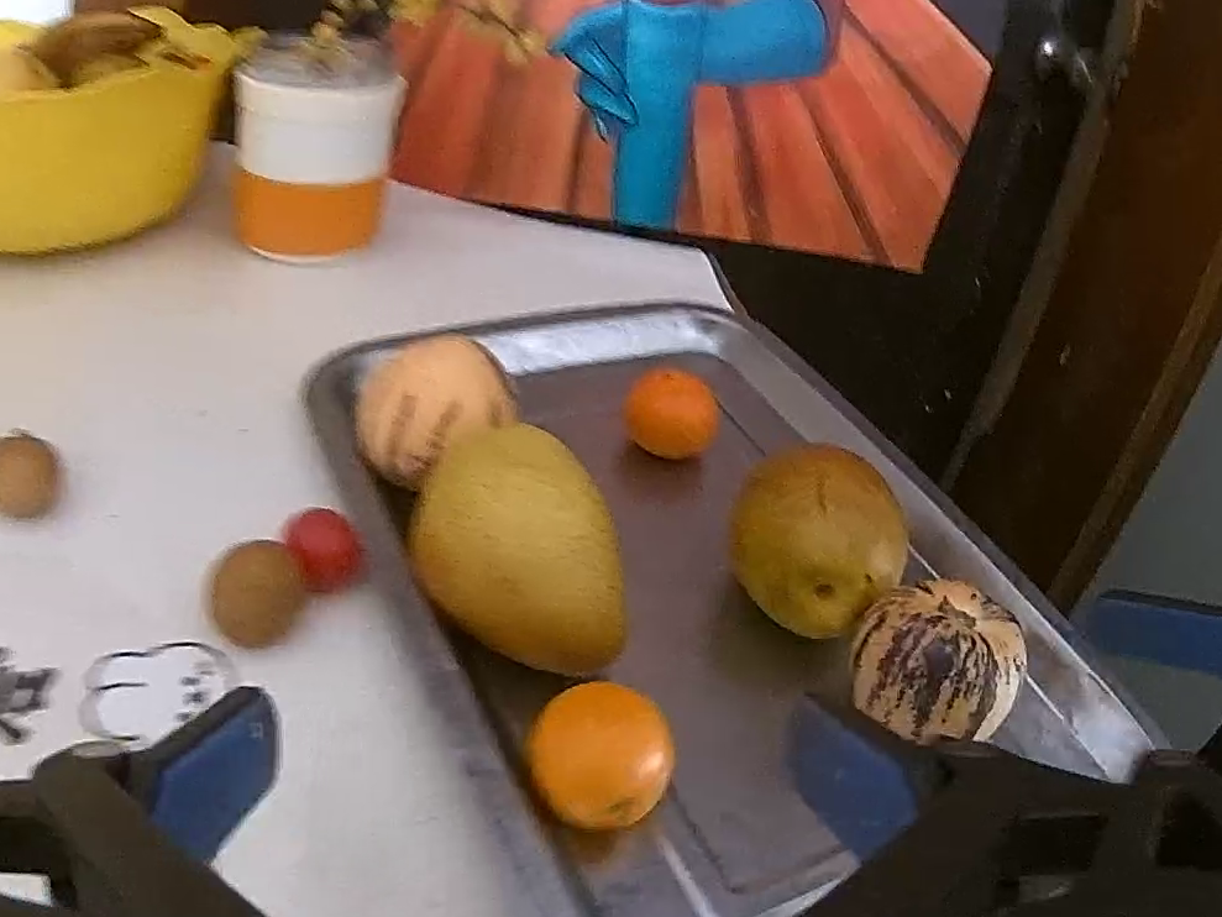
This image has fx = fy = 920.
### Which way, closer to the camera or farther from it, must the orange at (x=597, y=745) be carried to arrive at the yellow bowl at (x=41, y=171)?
Farther

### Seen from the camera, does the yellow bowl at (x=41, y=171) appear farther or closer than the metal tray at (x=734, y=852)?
Farther

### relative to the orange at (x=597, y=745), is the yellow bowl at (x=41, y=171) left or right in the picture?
Left

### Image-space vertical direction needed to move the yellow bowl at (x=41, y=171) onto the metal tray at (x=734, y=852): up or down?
Down

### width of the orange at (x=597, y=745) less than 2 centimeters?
No

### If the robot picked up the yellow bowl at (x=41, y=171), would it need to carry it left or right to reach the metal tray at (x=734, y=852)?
Right

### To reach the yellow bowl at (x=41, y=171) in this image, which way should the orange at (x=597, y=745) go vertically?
Up

